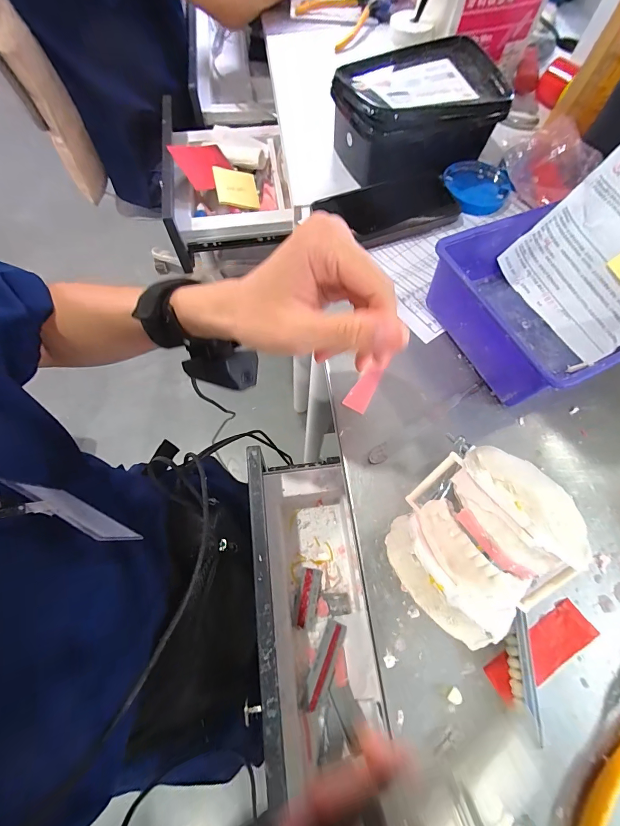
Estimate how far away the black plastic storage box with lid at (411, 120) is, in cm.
40.6
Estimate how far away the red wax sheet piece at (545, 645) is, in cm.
23.7
